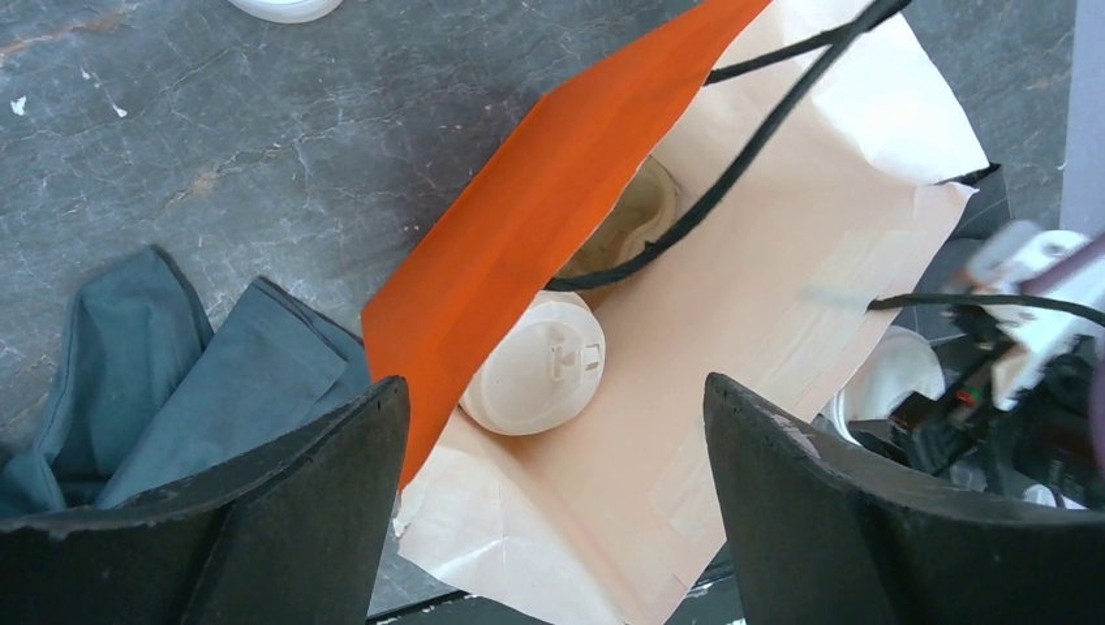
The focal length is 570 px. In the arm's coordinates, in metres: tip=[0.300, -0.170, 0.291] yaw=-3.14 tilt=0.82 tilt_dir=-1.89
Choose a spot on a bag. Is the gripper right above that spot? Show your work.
Bag: at (607, 552)
Where the gripper would land: (433, 297)
Offset right in the picture ≈ 0.044 m
Offset up in the picture ≈ -0.089 m
Picture right, in the arm's axes = (cos(yaw), sin(yaw)) = (cos(-3.14), sin(-3.14)) = (-1.000, -0.002)
Picture up, in the arm's axes = (-sin(yaw), cos(yaw)) = (0.002, -1.000)
Move = offset right · picture right + offset up · picture up = 0.044 · (-1.000, -0.002) + (-0.089) · (0.002, -1.000) = (-0.044, 0.089) m
Goal = tip + move = (0.300, -0.170) + (-0.044, 0.089) = (0.256, -0.081) m
Length of the move = √((-0.044)² + 0.089²) = 0.099 m
Lined up (within 0.02 m)? 0.099 ≥ 0.02, so no
